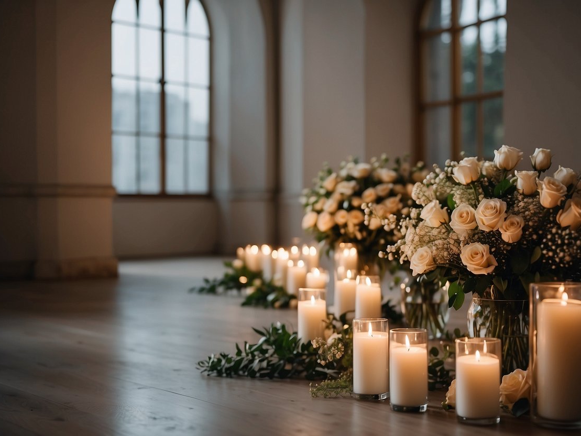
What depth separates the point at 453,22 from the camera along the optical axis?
9203 mm

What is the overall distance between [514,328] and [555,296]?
41cm

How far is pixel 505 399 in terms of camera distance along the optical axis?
216 cm

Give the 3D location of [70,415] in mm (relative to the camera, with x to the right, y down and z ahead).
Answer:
(-712, 640, 2261)

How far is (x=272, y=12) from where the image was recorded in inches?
413

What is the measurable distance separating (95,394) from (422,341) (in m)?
1.22

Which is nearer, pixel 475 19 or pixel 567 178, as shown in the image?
pixel 567 178

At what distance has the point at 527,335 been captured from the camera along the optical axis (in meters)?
2.31

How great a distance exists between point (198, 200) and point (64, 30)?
4.30 meters

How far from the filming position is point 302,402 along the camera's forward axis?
2400 mm

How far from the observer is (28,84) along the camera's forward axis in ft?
22.9

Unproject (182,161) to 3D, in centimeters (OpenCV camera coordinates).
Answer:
(-168, -88, 1083)

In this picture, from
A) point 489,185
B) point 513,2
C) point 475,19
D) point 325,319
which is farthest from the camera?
point 475,19

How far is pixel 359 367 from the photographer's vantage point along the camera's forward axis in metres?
2.33

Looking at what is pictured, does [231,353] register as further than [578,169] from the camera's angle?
No

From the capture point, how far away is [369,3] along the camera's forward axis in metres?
9.23

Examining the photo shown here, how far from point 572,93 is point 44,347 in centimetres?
352

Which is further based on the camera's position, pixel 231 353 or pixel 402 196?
pixel 402 196

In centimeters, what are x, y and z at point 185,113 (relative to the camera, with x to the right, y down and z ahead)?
(-163, -162, 1086)

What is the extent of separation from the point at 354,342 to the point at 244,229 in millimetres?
8481

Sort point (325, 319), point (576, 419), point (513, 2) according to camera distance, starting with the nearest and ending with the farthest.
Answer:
point (576, 419) → point (325, 319) → point (513, 2)

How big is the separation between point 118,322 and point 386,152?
5976 millimetres

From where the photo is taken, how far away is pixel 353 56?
9.42 metres
